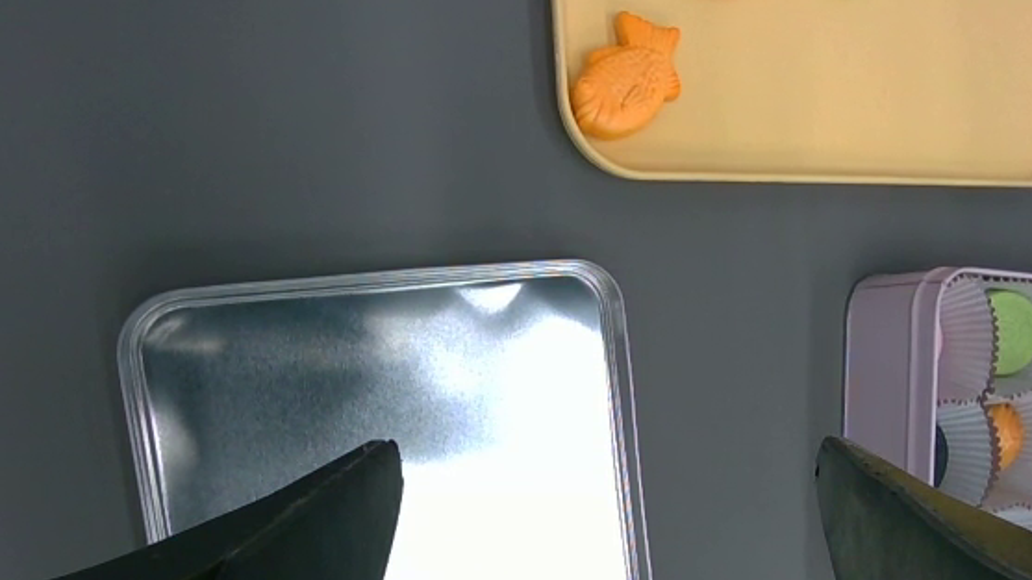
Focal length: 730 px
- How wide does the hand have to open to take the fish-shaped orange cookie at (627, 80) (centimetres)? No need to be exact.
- Somewhere near 4 centimetres.
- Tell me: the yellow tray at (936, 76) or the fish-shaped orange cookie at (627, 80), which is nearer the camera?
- The fish-shaped orange cookie is closer.
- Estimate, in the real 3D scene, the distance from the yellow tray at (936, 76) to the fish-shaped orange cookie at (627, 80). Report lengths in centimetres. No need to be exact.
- Looks like 19 centimetres.
